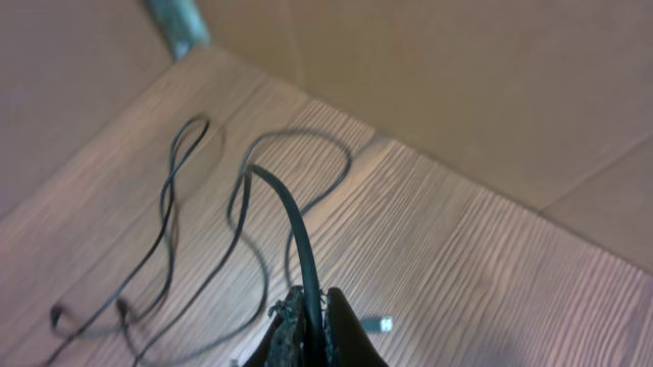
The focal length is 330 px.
- How far off is the surface at [21, 258] from whoever took this picture?
- The surface at [21, 258] sits about 46.0 cm away.
- Can you tell if the surface at [198, 171] is more than 100 cm away from the camera? Return a boolean.
- false
- Could you figure out which of the surface at [206, 309] and the surface at [258, 61] is farther away?
- That would be the surface at [258, 61].
- whether the surface at [85, 310] is farther from the viewer than the surface at [118, 138]
Return a boolean.
- false
- Taking depth into account, what's the distance between the surface at [118, 138] and the surface at [258, 61]?
- Close to 25.9 cm.
